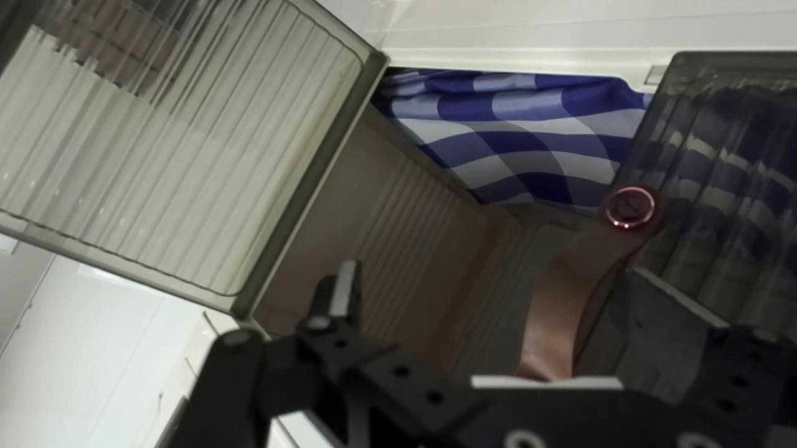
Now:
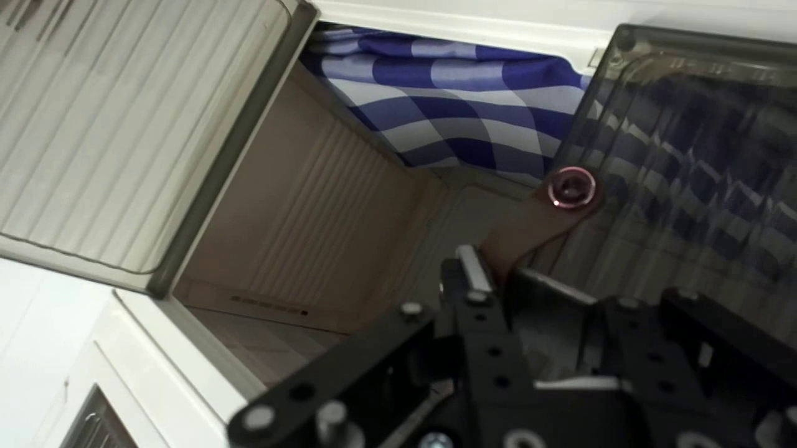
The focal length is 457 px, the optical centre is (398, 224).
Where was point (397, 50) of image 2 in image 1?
[460, 87]
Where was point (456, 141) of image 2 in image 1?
[527, 176]
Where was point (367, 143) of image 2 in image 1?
[438, 181]
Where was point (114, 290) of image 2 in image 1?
[205, 311]
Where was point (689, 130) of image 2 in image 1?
[761, 142]
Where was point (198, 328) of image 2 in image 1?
hidden
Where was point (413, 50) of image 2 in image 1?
[475, 85]
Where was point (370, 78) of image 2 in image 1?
[435, 115]
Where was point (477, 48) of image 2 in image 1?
[536, 78]
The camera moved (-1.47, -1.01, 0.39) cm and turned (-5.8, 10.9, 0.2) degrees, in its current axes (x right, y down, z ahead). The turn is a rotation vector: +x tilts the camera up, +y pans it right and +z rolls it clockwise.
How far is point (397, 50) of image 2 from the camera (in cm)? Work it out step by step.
Match in image 1: (460, 87)
Lens distortion: small
With the camera's turn undone = (460, 87) rotated by (5.8, -10.9, -0.2) degrees = (373, 36)
Parallax in x = 373 - 397 = -24 px
Pixels from centre = 373 - 398 = -25 px
Depth = (focal length · move right - pixels from centre · move ahead) / parallax = (457 · (-1.47) - (-25) · 0.39) / (-24) = (-671.79 - (-9.75)) / (-24) = -662.04 / (-24) = 27.6 cm
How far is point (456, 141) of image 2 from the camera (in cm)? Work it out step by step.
Match in image 1: (527, 176)
Lens distortion: small
With the camera's turn undone = (527, 176) rotated by (5.8, -10.9, -0.2) degrees = (438, 131)
Parallax in x = 438 - 456 = -18 px
Pixels from centre = 438 - 398 = 40 px
Depth = (focal length · move right - pixels from centre · move ahead) / parallax = (457 · (-1.47) - 40 · 0.39) / (-18) = (-671.79 - 15.6) / (-18) = -687.39 / (-18) = 38.2 cm
